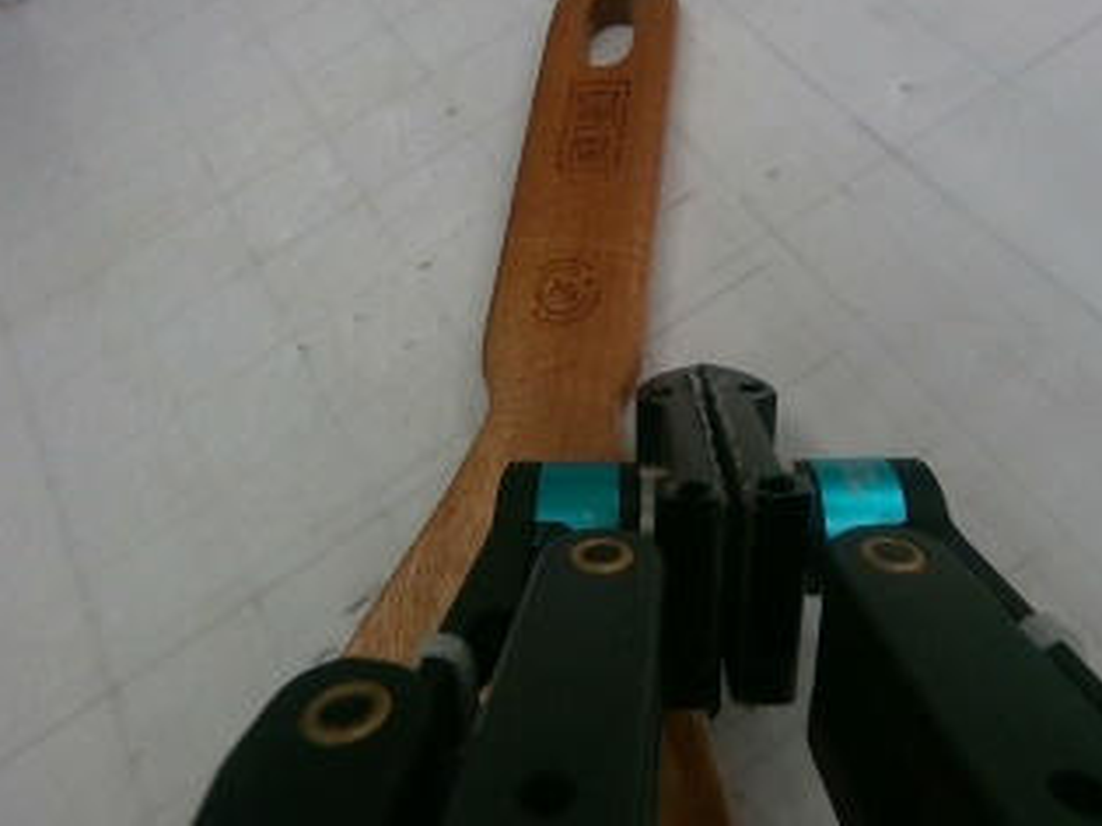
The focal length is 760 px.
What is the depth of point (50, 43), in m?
0.180
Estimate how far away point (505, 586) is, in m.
0.070
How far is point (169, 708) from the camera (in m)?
0.110
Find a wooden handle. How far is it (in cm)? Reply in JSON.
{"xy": [571, 302], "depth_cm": 10.5}
